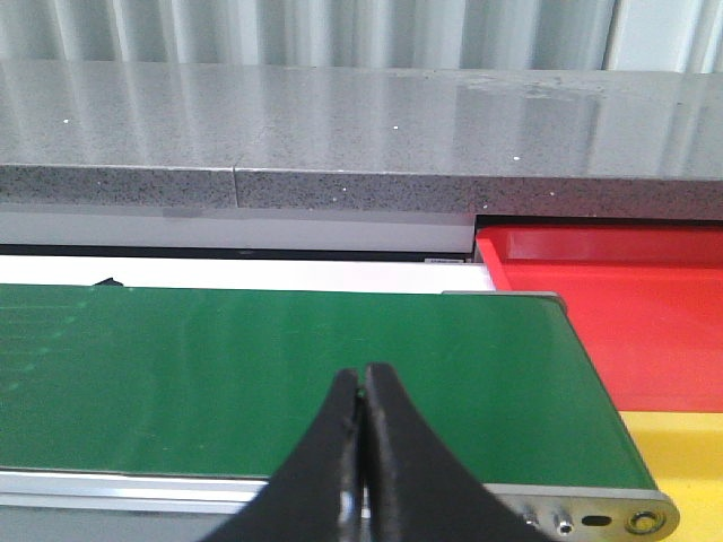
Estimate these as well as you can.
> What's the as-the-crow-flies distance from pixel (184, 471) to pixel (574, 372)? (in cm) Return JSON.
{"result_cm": 19.7}
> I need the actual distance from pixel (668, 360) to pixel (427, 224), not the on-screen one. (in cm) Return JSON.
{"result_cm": 22.9}
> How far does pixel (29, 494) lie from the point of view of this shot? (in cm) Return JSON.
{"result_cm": 23.8}
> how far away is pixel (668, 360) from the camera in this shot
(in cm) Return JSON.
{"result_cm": 41.0}
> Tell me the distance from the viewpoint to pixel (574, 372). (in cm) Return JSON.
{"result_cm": 29.3}
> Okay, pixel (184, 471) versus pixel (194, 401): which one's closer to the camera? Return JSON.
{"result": "pixel (184, 471)"}
